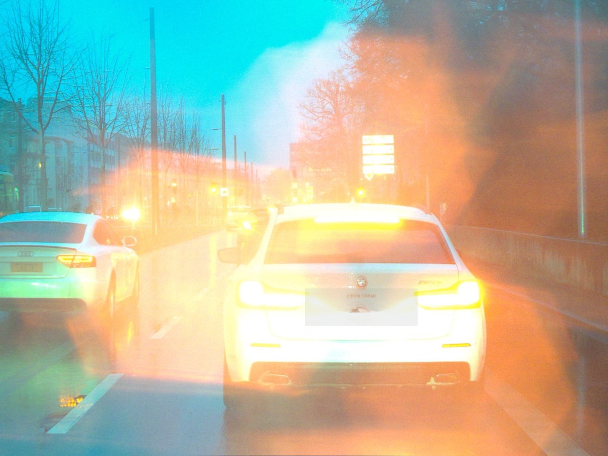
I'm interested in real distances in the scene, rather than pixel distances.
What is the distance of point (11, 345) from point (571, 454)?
327 inches

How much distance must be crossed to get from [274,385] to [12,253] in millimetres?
7299

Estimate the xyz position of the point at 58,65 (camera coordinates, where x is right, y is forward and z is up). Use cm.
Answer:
(-596, 3158, 392)

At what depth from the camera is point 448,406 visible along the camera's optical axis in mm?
8097

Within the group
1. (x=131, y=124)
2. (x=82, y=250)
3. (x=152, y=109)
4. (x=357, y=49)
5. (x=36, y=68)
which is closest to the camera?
(x=82, y=250)

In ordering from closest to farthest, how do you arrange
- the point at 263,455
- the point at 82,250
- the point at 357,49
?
the point at 263,455 → the point at 82,250 → the point at 357,49

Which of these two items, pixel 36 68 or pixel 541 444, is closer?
pixel 541 444

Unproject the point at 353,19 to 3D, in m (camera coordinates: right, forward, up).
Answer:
(2.79, 73.03, 11.62)

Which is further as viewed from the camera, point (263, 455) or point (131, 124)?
point (131, 124)

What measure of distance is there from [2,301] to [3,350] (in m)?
0.54

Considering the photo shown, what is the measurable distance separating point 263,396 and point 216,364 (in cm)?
36

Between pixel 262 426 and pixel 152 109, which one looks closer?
pixel 262 426

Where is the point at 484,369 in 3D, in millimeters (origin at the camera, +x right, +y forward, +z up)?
(1132, 8187, -883)

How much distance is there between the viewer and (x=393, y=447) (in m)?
8.07

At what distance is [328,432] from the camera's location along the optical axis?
26.5 ft

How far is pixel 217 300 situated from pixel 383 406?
1225mm

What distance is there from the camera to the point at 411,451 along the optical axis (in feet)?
26.6

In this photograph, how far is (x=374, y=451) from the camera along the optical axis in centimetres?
807

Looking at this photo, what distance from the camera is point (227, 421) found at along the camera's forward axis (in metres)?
8.10

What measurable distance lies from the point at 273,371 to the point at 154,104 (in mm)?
44612

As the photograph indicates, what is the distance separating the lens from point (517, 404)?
810 centimetres

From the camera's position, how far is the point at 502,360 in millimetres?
8356

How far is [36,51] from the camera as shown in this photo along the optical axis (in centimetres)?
3136
